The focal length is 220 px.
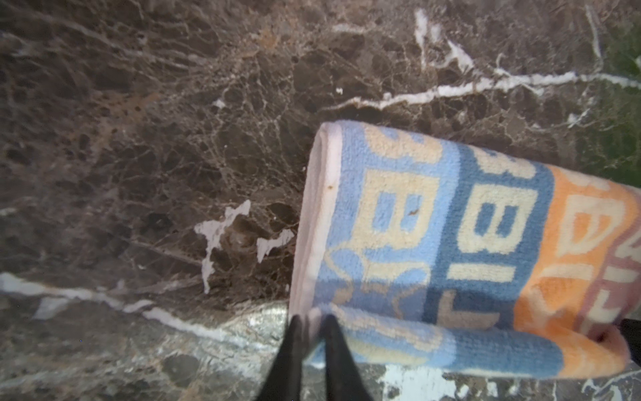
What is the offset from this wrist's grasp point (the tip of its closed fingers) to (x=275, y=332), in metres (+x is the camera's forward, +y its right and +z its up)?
(0.025, -0.018, -0.014)

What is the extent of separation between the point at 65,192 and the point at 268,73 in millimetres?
97

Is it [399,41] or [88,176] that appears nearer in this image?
[88,176]

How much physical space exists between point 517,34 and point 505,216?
103 millimetres

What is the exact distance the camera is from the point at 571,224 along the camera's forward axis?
125 millimetres

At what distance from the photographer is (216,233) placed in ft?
0.35

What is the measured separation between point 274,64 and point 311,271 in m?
0.09

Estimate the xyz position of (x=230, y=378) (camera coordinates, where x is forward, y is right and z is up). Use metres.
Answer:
(0.116, -0.042, -0.086)

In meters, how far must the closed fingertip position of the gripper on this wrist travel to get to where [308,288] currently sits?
0.01

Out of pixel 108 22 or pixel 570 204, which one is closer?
pixel 108 22

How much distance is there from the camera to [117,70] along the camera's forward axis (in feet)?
0.30

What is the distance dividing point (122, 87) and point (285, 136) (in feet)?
0.22

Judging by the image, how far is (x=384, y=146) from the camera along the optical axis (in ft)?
0.31

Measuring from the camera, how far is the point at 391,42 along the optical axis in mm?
116

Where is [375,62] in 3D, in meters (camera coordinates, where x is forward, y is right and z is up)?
(0.115, 0.033, 0.066)

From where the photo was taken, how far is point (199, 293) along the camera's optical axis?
10.8 cm

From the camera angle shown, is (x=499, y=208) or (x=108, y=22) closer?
(x=108, y=22)

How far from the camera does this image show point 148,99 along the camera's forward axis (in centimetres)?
9.5

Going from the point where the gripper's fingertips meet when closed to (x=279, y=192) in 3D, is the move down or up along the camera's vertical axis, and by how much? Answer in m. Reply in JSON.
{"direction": "up", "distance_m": 0.055}

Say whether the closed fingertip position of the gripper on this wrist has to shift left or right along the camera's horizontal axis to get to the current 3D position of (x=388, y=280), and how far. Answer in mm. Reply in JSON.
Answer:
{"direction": "right", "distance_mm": 38}

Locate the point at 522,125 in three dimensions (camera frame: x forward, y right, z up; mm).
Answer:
(141, 132, 44)

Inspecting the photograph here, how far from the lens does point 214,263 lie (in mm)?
108

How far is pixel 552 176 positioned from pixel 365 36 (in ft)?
0.40

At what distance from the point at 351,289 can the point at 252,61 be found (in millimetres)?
107

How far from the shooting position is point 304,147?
11.2 cm
